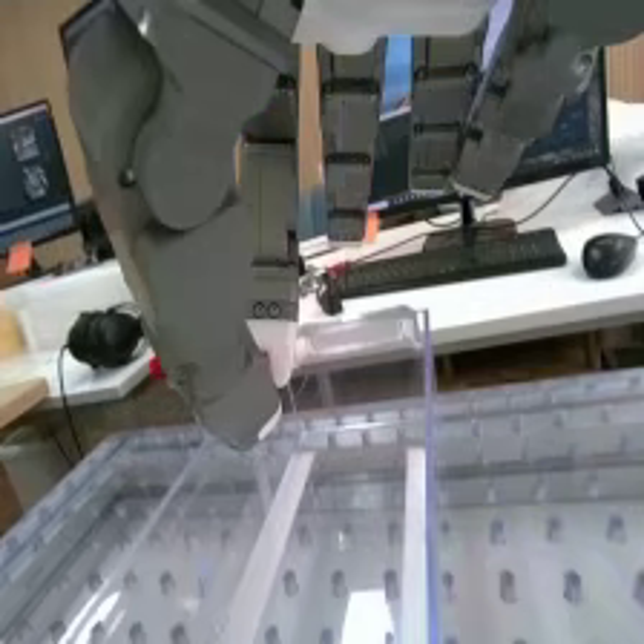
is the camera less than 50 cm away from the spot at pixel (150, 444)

Yes.

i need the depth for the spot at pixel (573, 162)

Roughly 76.5 cm.

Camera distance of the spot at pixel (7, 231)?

Roughly 120.7 cm.

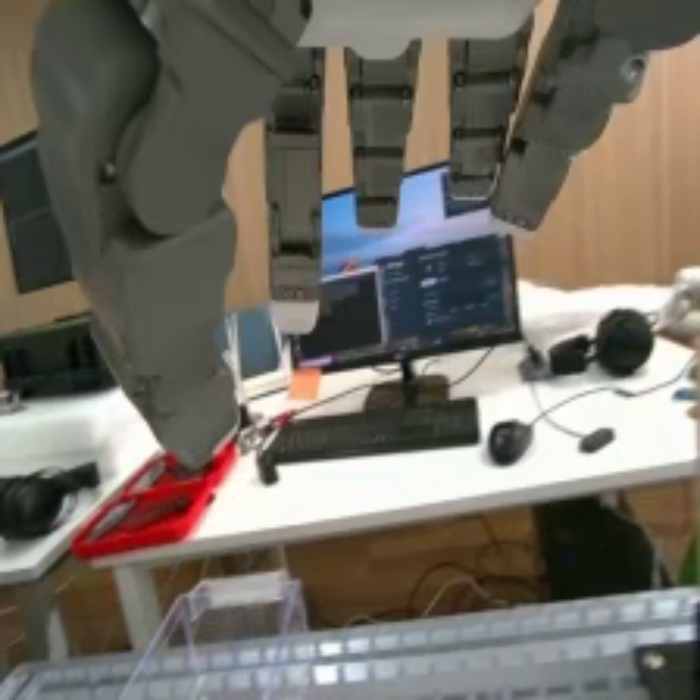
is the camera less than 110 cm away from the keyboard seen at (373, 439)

Yes.

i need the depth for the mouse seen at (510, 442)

Roughly 69.2 cm.

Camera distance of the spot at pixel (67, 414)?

Roughly 96.0 cm.

